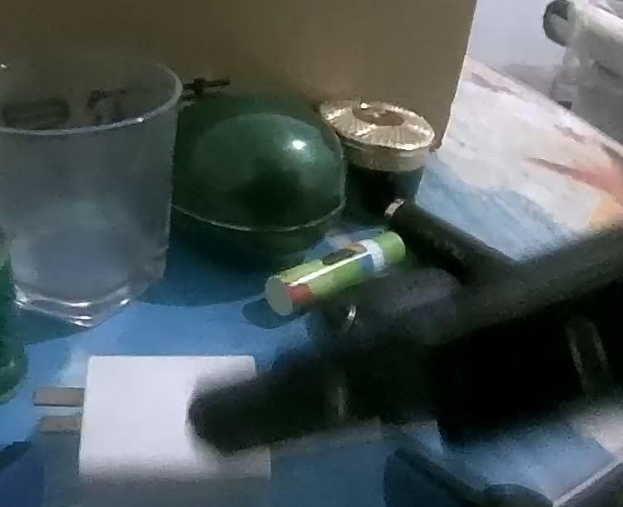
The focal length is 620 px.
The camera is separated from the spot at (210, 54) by 0.257 metres.
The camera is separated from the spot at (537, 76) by 2.459 metres.
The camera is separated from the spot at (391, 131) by 0.284 metres.
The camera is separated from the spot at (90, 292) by 0.203 metres.
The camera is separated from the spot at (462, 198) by 0.337 metres.
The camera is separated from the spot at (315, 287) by 0.227 metres.
